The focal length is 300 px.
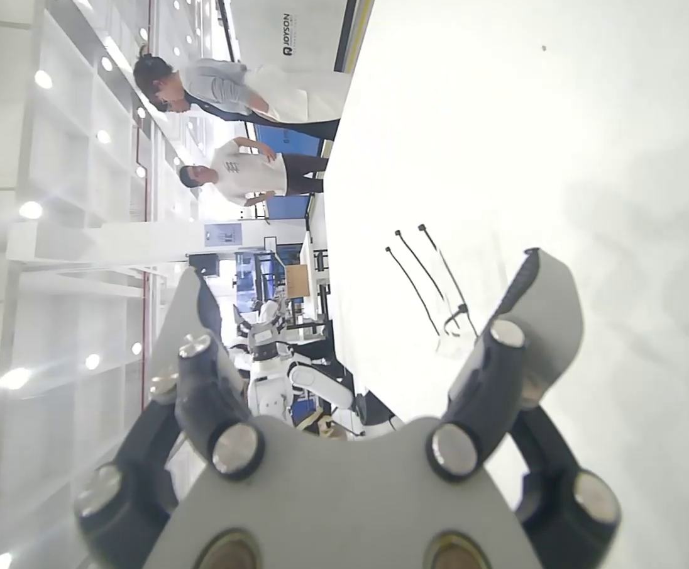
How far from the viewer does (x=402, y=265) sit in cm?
35.3

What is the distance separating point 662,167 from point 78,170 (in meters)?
5.386

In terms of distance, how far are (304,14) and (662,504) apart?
2.930m

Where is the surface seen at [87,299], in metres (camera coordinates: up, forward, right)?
(-0.176, 4.124, -3.572)

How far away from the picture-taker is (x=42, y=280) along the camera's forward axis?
3.391 metres

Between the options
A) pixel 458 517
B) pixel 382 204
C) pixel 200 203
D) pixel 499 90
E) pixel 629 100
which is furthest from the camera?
pixel 200 203

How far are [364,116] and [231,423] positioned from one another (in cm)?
49.0

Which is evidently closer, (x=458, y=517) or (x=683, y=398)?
(x=458, y=517)

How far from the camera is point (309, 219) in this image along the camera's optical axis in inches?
199.75

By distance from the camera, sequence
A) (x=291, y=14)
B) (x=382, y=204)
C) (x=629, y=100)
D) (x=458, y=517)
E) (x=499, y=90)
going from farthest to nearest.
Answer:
(x=291, y=14) → (x=382, y=204) → (x=499, y=90) → (x=629, y=100) → (x=458, y=517)

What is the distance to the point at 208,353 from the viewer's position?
84mm

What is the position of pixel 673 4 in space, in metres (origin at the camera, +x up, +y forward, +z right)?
(0.102, 0.086, 0.121)

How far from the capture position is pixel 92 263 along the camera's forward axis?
4.025 meters

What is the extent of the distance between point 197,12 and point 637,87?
5.902 meters

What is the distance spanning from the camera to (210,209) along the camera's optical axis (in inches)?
204.40

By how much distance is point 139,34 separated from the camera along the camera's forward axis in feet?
12.589

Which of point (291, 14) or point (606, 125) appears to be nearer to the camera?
point (606, 125)

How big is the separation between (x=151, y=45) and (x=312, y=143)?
2.897 metres

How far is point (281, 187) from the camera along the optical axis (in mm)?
2350

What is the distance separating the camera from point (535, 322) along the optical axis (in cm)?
8.0

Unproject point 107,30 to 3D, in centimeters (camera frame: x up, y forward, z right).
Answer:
(311.9, 323.8, -290.9)

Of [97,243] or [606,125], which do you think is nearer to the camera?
[606,125]

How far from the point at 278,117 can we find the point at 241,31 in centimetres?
127.7
